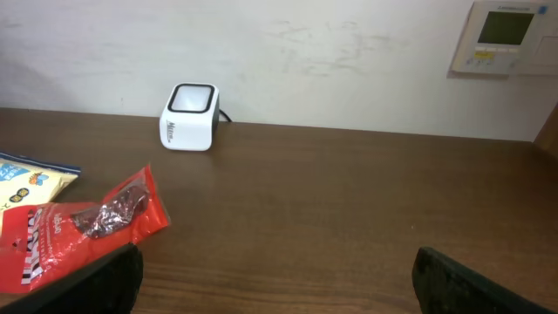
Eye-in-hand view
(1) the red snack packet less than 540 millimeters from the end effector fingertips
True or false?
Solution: true
